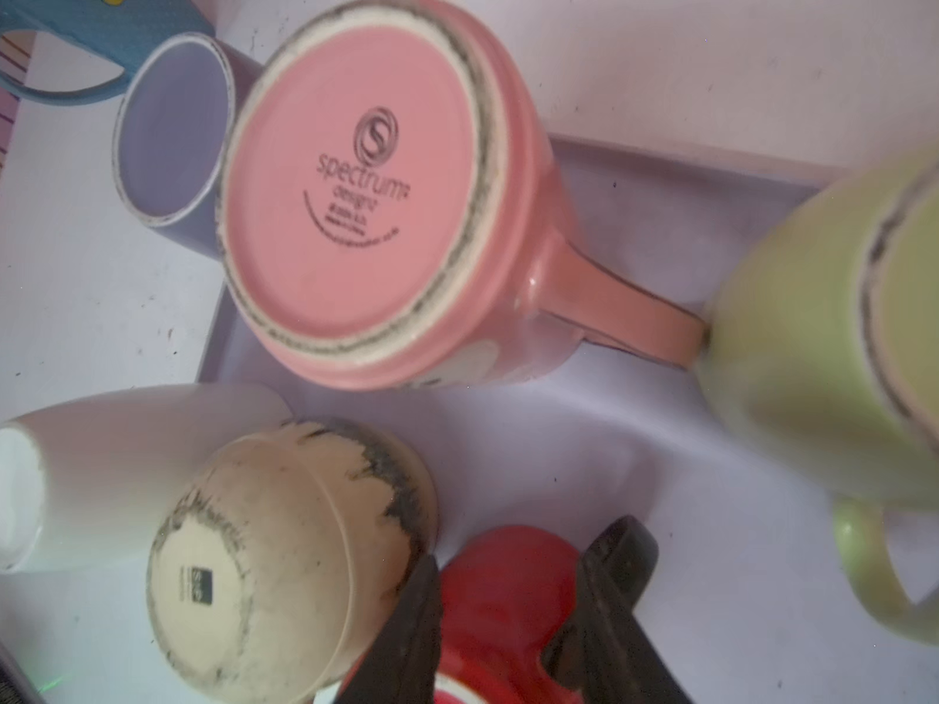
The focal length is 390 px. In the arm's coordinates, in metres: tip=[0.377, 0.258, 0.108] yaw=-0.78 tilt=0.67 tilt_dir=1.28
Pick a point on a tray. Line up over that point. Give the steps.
Tray: at (567, 450)
Spot straight below the gripper: (565, 490)
Gap right in the picture ~ 0.002 m
Gap up in the picture ~ 0.017 m
Picture right, in the arm's axes = (cos(yaw), sin(yaw)) = (cos(-0.78), sin(-0.78)) = (0.711, -0.703)
Picture up, in the arm's axes = (-sin(yaw), cos(yaw)) = (0.703, 0.711)
Move = gap right * picture right + gap up * picture up = 0.002 * (0.711, -0.703) + 0.017 * (0.703, 0.711) = (0.013, 0.011) m
Target = tip + move = (0.377, 0.258) + (0.013, 0.011) = (0.390, 0.269) m
Length of the move = sqrt(0.013**2 + 0.011**2) = 0.017 m
Lined up before the move (within 0.02 m)? 0.017 < 0.02, so yes
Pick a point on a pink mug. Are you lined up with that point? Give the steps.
Pink mug: at (411, 270)
Spot straight below the gripper: (565, 490)
Gap right in the picture ~ -0.009 m
Gap up in the picture ~ 0.064 m
Picture right, in the arm's axes = (cos(yaw), sin(yaw)) = (cos(-0.78), sin(-0.78)) = (0.711, -0.703)
Picture up, in the arm's axes = (-sin(yaw), cos(yaw)) = (0.703, 0.711)
Move = gap right * picture right + gap up * picture up = -0.009 * (0.711, -0.703) + 0.064 * (0.703, 0.711) = (0.039, 0.052) m
Target = tip + move = (0.377, 0.258) + (0.039, 0.052) = (0.416, 0.310) m
Length of the move = sqrt(0.039**2 + 0.052**2) = 0.065 m
Lined up (within 0.02 m)? 0.065 >= 0.02, so no
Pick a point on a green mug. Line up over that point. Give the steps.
Green mug: at (892, 360)
Spot straight below the gripper: (565, 490)
Gap right in the picture ~ 0.072 m
Gap up in the picture ~ 0.045 m
Picture right, in the arm's axes = (cos(yaw), sin(yaw)) = (cos(-0.78), sin(-0.78)) = (0.711, -0.703)
Picture up, in the arm's axes = (-sin(yaw), cos(yaw)) = (0.703, 0.711)
Move = gap right * picture right + gap up * picture up = 0.072 * (0.711, -0.703) + 0.045 * (0.703, 0.711) = (0.083, -0.019) m
Target = tip + move = (0.377, 0.258) + (0.083, -0.019) = (0.460, 0.239) m
Length of the move = sqrt(0.083**2 + (-0.019)**2) = 0.085 m
Lined up before the move (within 0.02 m)? 0.085 >= 0.02, so no
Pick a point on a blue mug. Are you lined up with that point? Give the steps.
Blue mug: at (118, 30)
Spot straight below the gripper: (565, 490)
Gap right in the picture ~ -0.262 m
Gap up in the picture ~ 0.252 m
Picture right, in the arm's axes = (cos(yaw), sin(yaw)) = (cos(-0.78), sin(-0.78)) = (0.711, -0.703)
Picture up, in the arm's axes = (-sin(yaw), cos(yaw)) = (0.703, 0.711)
Move = gap right * picture right + gap up * picture up = -0.262 * (0.711, -0.703) + 0.252 * (0.703, 0.711) = (-0.009, 0.363) m
Target = tip + move = (0.377, 0.258) + (-0.009, 0.363) = (0.368, 0.621) m
Length of the move = sqrt((-0.009)**2 + 0.363**2) = 0.363 m
Lined up (within 0.02 m)? 0.363 >= 0.02, so no
